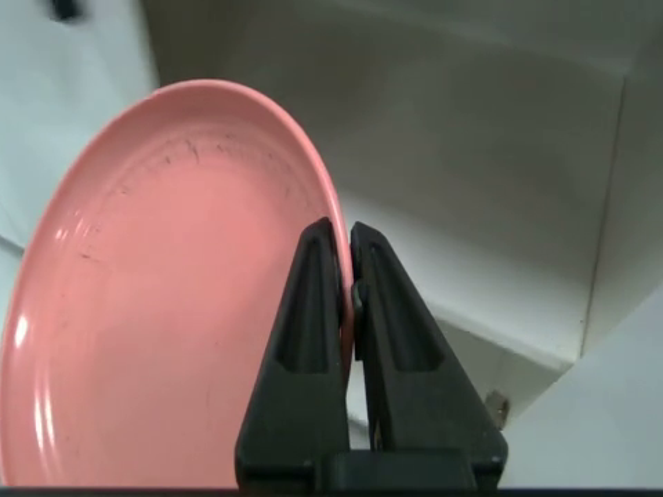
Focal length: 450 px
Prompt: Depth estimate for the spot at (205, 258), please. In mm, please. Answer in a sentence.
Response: The range from the camera to the spot at (205, 258) is 153 millimetres.

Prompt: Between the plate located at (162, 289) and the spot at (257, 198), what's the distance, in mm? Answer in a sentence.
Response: As the crow flies, the plate located at (162, 289) to the spot at (257, 198) is 51 millimetres.

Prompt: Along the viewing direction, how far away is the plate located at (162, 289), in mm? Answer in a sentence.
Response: The plate located at (162, 289) has a depth from the camera of 160 millimetres.

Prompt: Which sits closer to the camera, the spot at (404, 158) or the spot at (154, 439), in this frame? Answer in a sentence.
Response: The nearer to the camera, of the spot at (404, 158) and the spot at (154, 439), is the spot at (154, 439).

